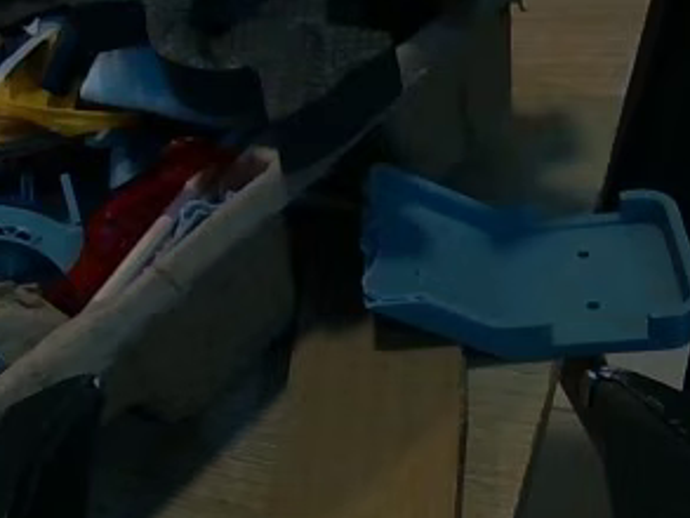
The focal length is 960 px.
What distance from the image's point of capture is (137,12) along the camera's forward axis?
228mm

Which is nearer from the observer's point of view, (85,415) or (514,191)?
(85,415)

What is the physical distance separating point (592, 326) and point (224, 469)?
0.284 feet

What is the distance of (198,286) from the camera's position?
0.648ft

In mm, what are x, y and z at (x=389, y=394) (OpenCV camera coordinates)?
(9, 29, 206)

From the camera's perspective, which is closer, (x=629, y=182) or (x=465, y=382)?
(x=465, y=382)

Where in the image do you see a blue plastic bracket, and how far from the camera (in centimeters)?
(540, 274), 23.0 centimeters

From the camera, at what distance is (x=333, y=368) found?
215mm

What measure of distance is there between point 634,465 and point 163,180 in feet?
0.52

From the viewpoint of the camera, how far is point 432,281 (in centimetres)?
22.2

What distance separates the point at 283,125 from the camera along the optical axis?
0.20 meters

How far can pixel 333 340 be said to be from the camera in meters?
0.22

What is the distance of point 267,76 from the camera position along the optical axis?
204 millimetres

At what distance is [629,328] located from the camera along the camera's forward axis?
0.21 meters

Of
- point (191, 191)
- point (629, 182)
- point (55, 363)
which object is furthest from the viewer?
point (629, 182)

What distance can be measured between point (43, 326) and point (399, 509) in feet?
0.29

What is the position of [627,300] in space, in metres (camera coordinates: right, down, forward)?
(0.063, 0.009, 0.220)

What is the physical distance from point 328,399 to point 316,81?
2.69 inches
